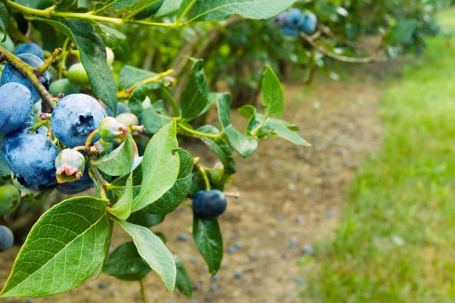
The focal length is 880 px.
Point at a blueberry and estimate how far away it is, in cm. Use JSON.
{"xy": [31, 160], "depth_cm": 22.7}
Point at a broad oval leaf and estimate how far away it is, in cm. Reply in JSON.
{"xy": [61, 248], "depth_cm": 20.6}
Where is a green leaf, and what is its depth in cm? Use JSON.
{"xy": [242, 2], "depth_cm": 27.6}
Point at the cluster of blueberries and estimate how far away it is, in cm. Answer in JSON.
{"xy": [19, 138], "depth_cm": 23.3}
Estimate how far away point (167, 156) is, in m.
0.219
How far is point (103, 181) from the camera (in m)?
0.224
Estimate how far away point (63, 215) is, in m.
0.207
